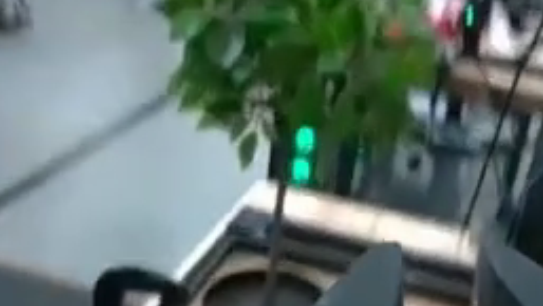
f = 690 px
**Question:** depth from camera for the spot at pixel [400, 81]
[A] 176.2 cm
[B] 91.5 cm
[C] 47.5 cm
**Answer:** C

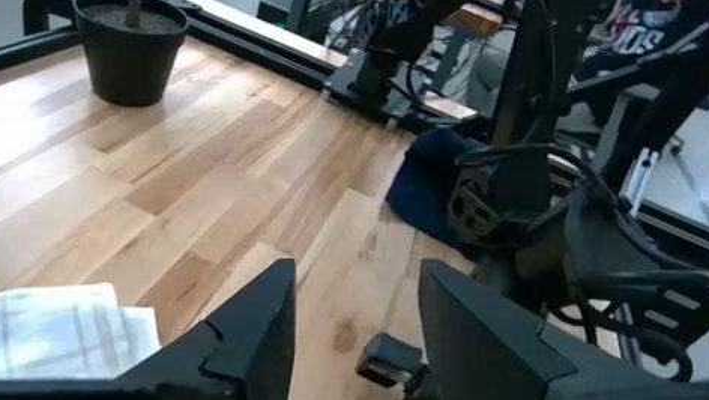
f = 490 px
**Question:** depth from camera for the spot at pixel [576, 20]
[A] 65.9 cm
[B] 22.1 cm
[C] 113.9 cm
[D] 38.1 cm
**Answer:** D

